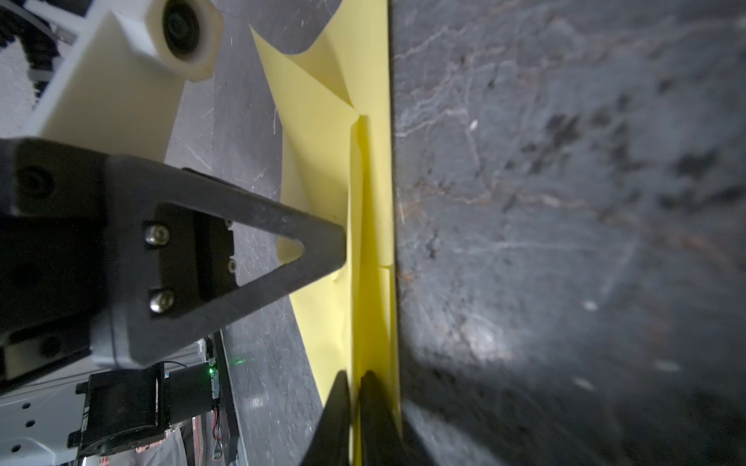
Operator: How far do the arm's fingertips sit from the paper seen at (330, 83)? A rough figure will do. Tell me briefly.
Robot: Roughly 11 centimetres.
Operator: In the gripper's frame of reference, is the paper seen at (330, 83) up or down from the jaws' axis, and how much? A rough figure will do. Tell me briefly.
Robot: It's 9 centimetres up in the gripper's frame.
